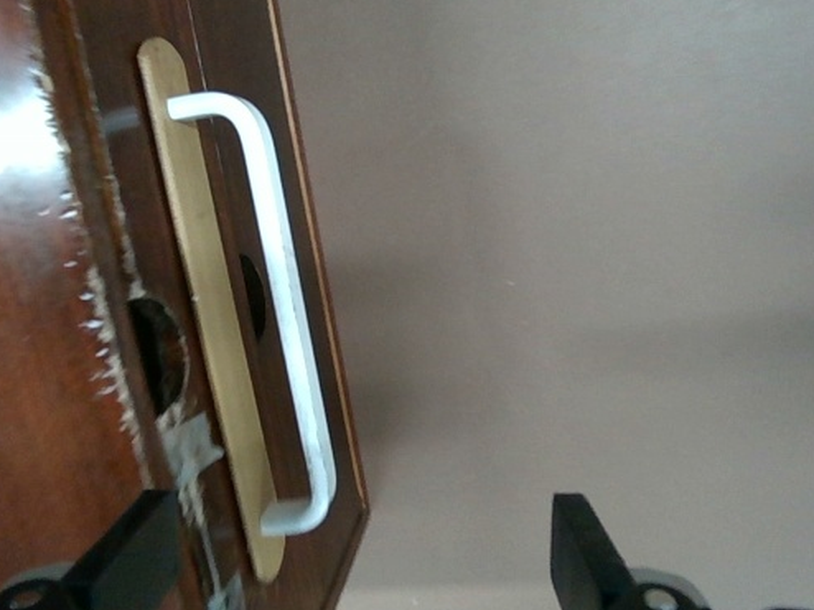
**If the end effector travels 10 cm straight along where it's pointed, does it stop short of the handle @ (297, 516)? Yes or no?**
no

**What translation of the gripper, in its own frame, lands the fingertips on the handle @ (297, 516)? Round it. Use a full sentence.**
Move 3 cm to the left, 3 cm down and 8 cm forward.

